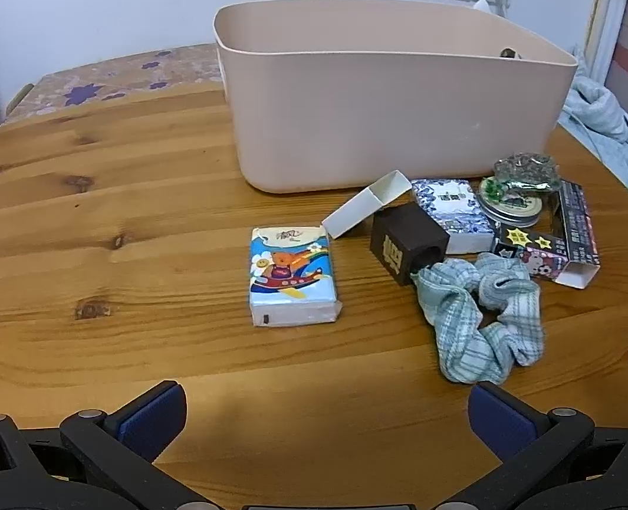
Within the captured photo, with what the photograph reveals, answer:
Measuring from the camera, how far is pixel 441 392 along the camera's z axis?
8.54 inches

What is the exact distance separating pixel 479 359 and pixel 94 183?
1.115 feet

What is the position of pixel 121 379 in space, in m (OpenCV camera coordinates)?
(-0.106, 0.067, 0.219)

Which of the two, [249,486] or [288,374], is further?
[288,374]

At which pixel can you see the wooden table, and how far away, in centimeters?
(94, 260), 28.6 centimeters

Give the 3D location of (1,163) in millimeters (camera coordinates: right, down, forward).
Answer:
(-353, -109, 399)

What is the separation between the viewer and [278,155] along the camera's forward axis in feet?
0.986

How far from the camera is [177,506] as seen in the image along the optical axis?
0.061m

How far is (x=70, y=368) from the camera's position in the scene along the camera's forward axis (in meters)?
0.222

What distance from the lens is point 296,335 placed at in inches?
9.58

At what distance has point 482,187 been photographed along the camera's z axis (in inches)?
12.58

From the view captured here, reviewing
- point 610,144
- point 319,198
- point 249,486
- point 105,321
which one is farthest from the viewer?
point 610,144

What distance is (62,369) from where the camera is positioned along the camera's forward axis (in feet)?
0.724

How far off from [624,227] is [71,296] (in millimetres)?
451

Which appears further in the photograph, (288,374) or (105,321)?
(105,321)

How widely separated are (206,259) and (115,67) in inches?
19.55

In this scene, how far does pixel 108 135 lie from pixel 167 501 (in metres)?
0.446

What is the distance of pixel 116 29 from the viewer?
60.7 cm

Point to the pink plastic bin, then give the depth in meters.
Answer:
(394, 95), 0.275 meters
